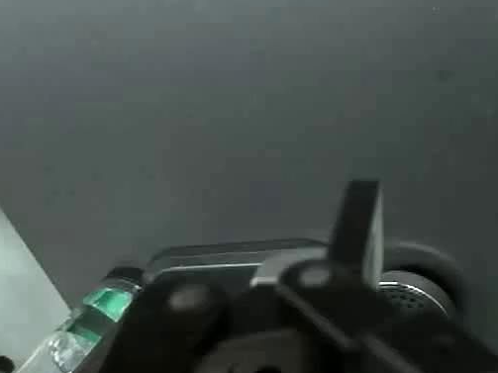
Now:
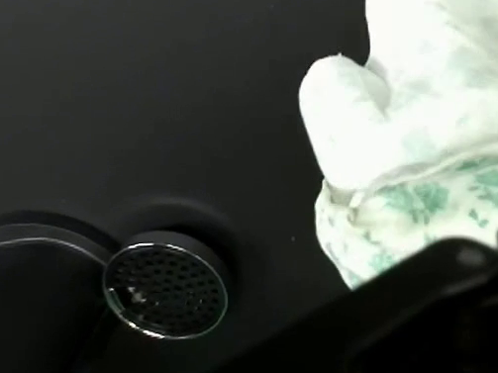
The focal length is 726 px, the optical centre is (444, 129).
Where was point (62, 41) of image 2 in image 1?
[339, 118]
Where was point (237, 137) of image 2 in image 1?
[470, 203]
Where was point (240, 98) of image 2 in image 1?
[474, 173]
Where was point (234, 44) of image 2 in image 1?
[473, 131]
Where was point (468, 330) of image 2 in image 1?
on the gripper
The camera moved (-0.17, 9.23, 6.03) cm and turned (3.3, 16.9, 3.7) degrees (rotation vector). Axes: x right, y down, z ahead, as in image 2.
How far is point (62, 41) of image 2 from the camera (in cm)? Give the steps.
In image 1: (339, 118)
Lens distortion: small
Corrected for the turn = (339, 118) rotated by (-3.3, -16.9, -3.7) degrees = (104, 176)
Shift in y = 176 - 41 = 135 px
Pixels from centre = 176 - 129 = 47 px
Depth = (focal length * move down - pixels from centre * move ahead) / shift = (726 * 9.23 - 47 * 6.03) / 135 = (6700.98 - 283.41) / 135 = 6417.57 / 135 = 47.5 cm
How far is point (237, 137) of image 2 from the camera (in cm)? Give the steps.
In image 1: (470, 203)
Lens distortion: small
Corrected for the turn = (470, 203) rotated by (-3.3, -16.9, -3.7) degrees = (257, 254)
Shift in y = 254 - 137 = 117 px
Pixels from centre = 254 - 129 = 125 px
Depth = (focal length * move down - pixels from centre * move ahead) / shift = (726 * 9.23 - 125 * 6.03) / 117 = (6700.98 - 753.75) / 117 = 5947.23 / 117 = 50.8 cm
